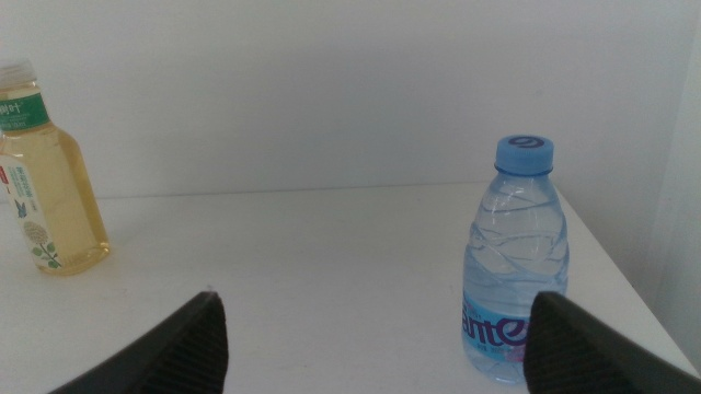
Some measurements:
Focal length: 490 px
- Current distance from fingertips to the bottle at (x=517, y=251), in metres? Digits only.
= 0.193
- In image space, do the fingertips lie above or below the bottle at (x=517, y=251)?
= below
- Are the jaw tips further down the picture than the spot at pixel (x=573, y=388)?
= no
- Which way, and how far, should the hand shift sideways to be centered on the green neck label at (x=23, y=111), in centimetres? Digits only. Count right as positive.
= -29.7
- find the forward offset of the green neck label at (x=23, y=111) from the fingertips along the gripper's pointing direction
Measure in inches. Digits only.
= 13.2
